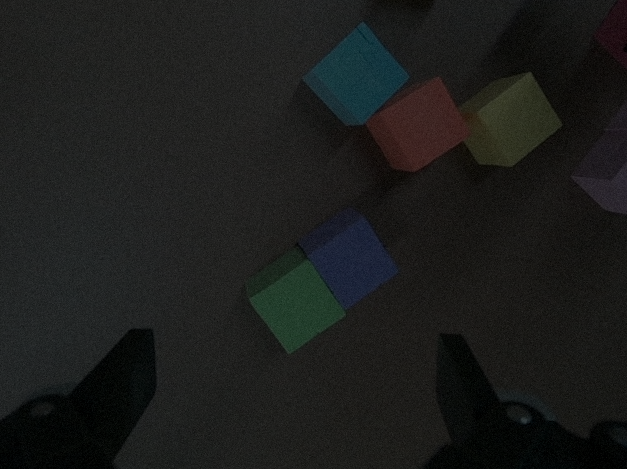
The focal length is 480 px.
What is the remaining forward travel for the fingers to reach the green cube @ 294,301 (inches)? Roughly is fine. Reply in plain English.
Approx. 9 in.
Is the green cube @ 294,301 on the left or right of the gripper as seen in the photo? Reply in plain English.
I'd say left.
